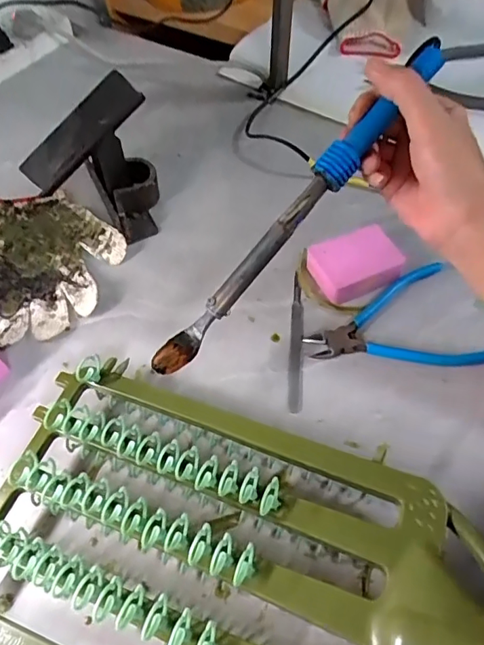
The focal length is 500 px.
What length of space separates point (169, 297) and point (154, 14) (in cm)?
62.5

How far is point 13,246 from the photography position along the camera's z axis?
515 millimetres

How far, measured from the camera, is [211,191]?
554 millimetres

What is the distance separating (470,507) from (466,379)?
10.5 centimetres

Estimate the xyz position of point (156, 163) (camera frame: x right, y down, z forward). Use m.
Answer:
(-0.101, -0.189, 0.591)

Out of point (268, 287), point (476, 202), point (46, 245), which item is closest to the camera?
point (476, 202)

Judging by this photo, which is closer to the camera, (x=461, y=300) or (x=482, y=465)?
(x=482, y=465)

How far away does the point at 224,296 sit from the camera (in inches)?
13.62

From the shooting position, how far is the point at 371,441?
14.80 inches

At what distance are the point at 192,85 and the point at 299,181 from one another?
281mm

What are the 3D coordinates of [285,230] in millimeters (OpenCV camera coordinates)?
(30, -64, 345)

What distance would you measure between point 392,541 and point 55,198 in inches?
18.99

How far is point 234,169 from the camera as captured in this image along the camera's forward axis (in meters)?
0.579

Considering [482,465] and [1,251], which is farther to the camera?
[1,251]

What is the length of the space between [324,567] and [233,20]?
2.679 ft

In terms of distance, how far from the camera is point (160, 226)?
539 millimetres

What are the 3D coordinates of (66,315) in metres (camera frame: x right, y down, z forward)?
(-0.162, -0.007, 0.458)

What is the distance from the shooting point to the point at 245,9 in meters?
0.766

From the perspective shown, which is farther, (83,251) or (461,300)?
(83,251)

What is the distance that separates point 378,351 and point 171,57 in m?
0.562

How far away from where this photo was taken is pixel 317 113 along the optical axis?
2.103 ft

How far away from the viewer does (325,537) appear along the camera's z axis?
302 millimetres

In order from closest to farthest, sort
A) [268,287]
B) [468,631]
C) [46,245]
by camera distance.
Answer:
[468,631] → [268,287] → [46,245]
